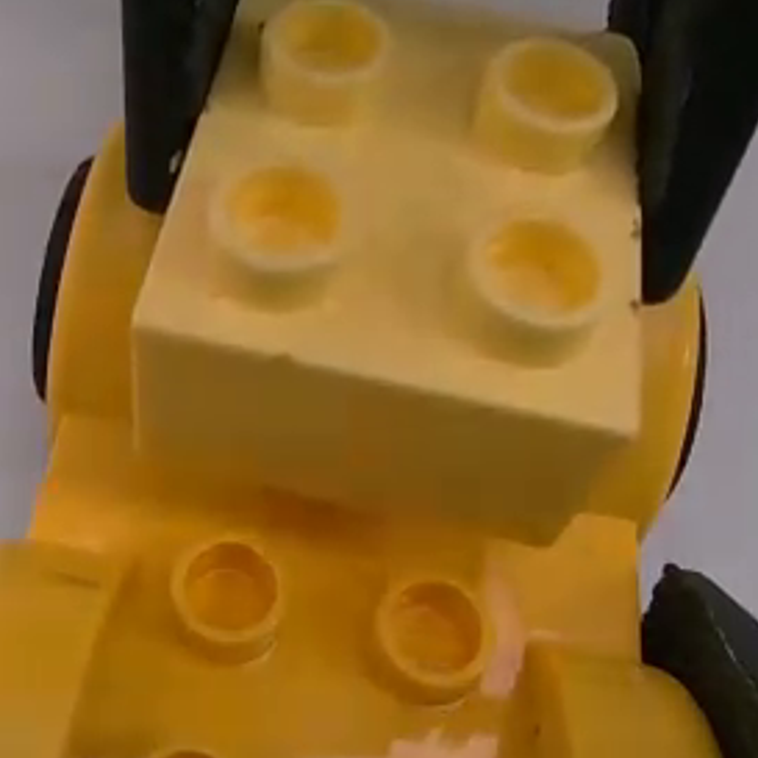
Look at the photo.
Imagine showing someone this image flipped left-to-right; which object would they see farther right, the black wheel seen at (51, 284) or the light yellow block seen at (390, 304)?
1: the black wheel 2: the light yellow block
Answer: 1: the black wheel
To blur out the black wheel for privacy, which half of the image can stay sharp, left or right?
1: right 2: left
Answer: 1: right
